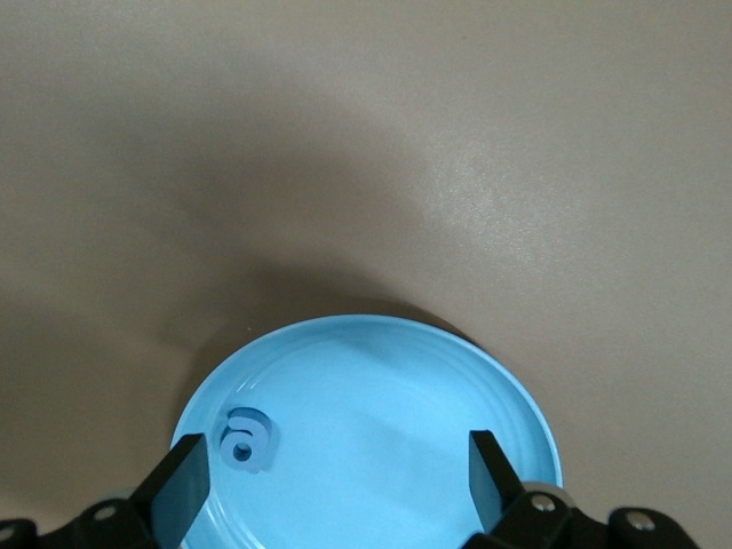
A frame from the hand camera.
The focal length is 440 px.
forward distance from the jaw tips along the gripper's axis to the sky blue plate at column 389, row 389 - 6 cm
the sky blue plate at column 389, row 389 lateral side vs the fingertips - right
